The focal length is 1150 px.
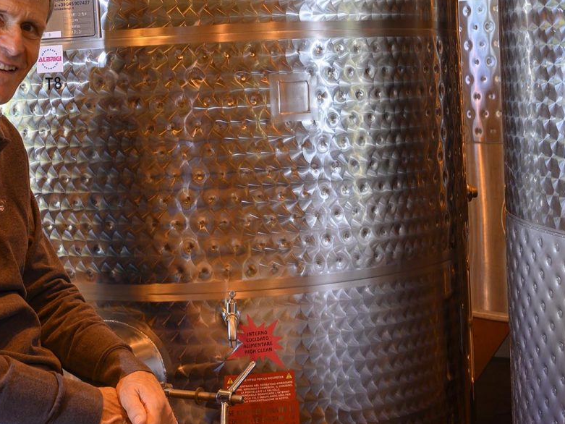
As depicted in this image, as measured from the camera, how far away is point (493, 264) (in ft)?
13.3

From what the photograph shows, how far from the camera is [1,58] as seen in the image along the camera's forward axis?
2023 millimetres

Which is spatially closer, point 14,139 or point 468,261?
point 14,139

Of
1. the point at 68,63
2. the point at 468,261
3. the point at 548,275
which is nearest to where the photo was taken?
the point at 548,275

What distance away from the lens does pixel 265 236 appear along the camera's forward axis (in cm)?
284

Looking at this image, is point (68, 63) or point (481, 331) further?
point (481, 331)

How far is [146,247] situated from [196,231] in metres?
0.13

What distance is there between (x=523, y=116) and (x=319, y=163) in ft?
1.90

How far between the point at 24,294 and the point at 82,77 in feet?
2.56

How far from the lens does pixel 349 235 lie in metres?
2.92

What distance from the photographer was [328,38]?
2.83 metres

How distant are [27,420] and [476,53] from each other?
2.48 metres

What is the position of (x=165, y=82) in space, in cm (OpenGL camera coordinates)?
(-28, 31, -277)

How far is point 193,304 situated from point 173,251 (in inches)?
5.7

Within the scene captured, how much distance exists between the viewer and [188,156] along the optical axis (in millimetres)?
2786

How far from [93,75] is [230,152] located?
1.27 ft

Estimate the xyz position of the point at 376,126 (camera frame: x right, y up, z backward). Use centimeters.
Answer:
(24, 22, -293)

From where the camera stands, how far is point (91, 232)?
2869 mm

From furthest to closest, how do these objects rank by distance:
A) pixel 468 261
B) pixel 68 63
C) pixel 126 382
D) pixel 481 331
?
1. pixel 481 331
2. pixel 468 261
3. pixel 68 63
4. pixel 126 382

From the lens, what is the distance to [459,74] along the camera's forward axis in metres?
3.35

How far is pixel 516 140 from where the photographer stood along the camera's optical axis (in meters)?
2.52

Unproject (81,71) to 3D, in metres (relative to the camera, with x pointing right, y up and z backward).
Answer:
(-0.50, 0.35, -2.82)

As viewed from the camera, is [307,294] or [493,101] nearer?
[307,294]
